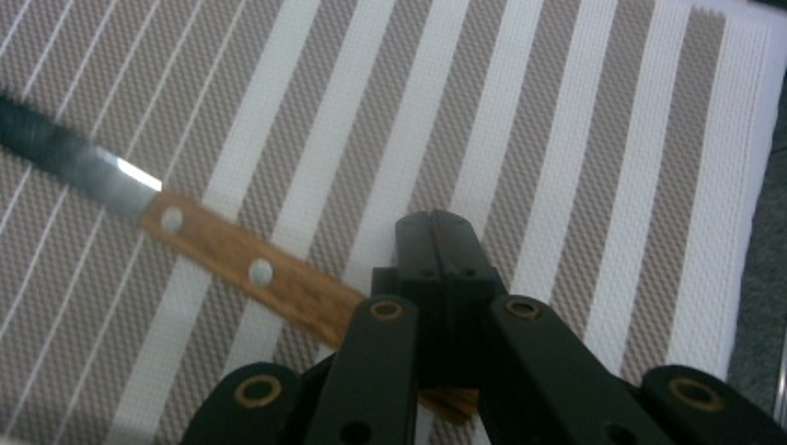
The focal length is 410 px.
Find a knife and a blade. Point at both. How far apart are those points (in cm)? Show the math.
Knife: pixel (299, 292), depth ≈ 10.8 cm
Blade: pixel (114, 182), depth ≈ 11.5 cm
Offset in the image plane ≈ 6.3 cm
Depth offset = 11.5 - 10.8 = 0.7 cm
Distance = sqrt(offset in the image plane^2 + depth offset^2) = sqrt(6.3^2 + 0.7^2) = 6.3 cm
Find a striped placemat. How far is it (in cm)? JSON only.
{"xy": [565, 117], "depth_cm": 12.2}
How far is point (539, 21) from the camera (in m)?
0.128
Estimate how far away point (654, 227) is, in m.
0.117
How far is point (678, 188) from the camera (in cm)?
11.9
